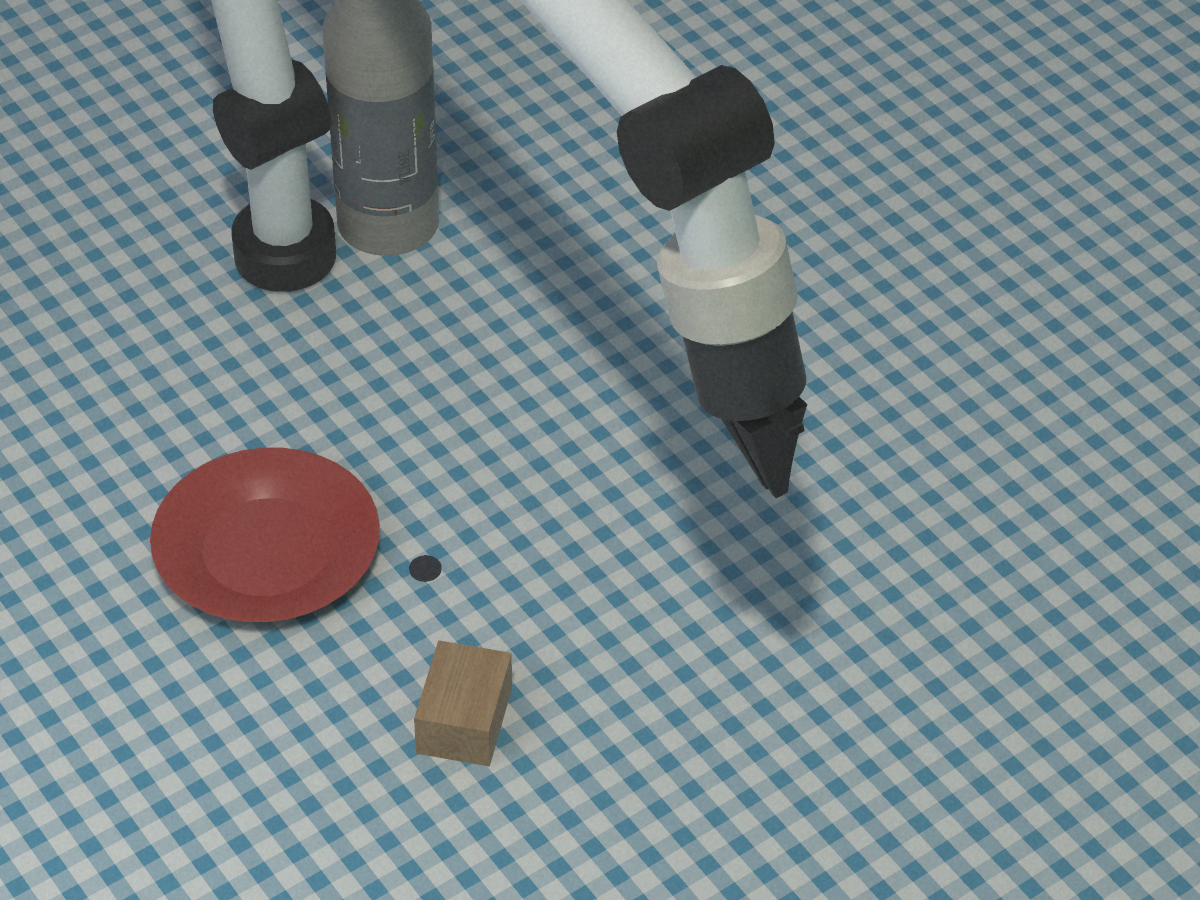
Quick one: depth of the block located at (463, 703)?
1.85m

how far is it the plate located at (264, 534) to point (671, 77)
0.57m

From the camera, how far is point (995, 136)?
2.26m

